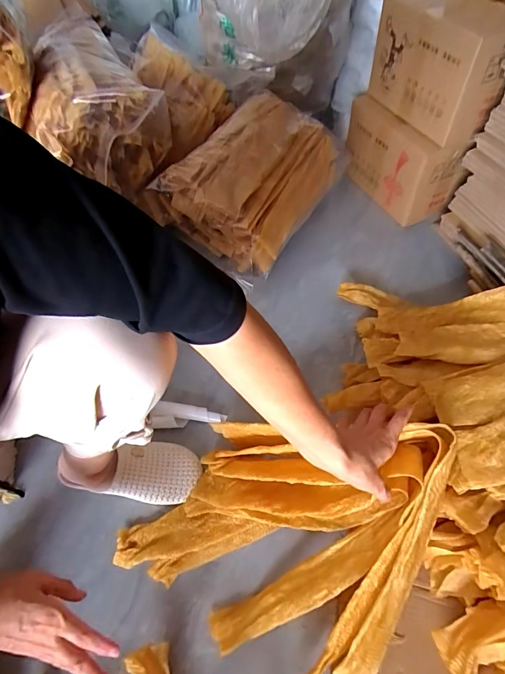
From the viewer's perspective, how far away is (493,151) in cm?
72.3

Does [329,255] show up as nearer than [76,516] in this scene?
No

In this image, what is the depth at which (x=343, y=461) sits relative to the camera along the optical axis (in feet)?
1.347

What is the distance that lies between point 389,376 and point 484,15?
2.182 feet

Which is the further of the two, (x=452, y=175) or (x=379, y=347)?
(x=452, y=175)

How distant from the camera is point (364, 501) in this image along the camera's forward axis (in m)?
0.516

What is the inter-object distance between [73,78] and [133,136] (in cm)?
13.5

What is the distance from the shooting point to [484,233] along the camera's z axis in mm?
800

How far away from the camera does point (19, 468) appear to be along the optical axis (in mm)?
679

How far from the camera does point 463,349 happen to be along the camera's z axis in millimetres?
639

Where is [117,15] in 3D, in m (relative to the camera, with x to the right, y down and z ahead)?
(-0.468, -1.113, 1.332)

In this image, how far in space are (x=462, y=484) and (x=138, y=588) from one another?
0.491 meters

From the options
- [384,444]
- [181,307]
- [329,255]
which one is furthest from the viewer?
[329,255]

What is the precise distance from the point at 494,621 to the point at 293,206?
0.741 metres

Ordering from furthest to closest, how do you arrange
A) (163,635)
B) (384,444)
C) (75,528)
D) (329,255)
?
(329,255) → (75,528) → (163,635) → (384,444)

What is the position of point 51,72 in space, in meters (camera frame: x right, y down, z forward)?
(-0.386, -0.508, 0.738)

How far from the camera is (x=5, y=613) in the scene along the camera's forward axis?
0.395 metres

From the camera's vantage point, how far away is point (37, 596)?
1.353ft

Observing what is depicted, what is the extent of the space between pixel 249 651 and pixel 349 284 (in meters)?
0.651

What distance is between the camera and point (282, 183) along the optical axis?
2.589 ft

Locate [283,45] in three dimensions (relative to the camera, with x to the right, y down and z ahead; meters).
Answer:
(0.066, -0.628, 0.828)

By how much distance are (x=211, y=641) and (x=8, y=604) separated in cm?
27.6
